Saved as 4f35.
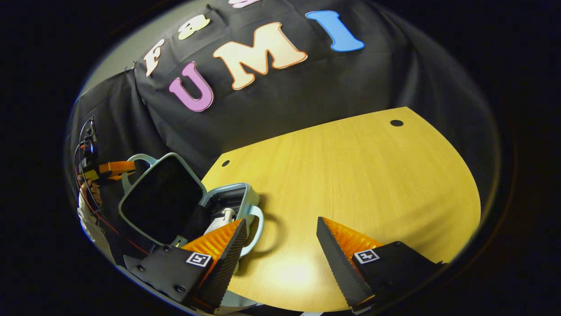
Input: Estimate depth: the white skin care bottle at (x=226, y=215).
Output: 0.400 m
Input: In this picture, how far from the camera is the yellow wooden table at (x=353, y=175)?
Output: 0.355 m
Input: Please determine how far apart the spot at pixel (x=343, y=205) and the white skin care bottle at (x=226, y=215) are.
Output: 0.344 m
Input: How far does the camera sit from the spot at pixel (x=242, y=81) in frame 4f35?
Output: 0.600 m
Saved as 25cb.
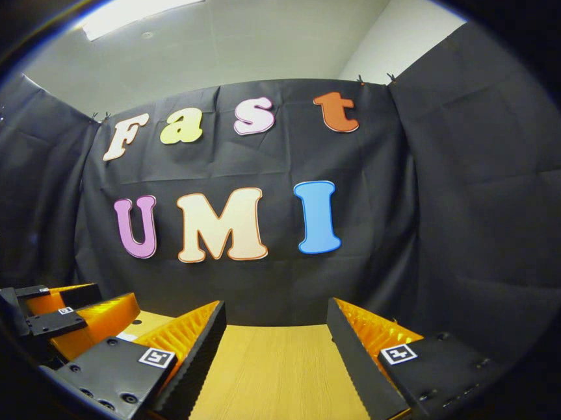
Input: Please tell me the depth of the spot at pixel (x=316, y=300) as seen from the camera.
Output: 0.803 m
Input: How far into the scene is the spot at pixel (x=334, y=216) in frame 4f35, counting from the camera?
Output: 0.288 m
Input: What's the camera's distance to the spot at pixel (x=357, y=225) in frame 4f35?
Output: 0.242 m
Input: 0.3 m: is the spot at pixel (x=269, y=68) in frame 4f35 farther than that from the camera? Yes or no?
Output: yes
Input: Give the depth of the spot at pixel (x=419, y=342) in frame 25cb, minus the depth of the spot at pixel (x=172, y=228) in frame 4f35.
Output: -0.229 m
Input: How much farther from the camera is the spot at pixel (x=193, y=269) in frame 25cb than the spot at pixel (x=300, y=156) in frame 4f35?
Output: 0.268 m
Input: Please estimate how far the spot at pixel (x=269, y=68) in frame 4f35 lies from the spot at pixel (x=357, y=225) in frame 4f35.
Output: 0.730 m
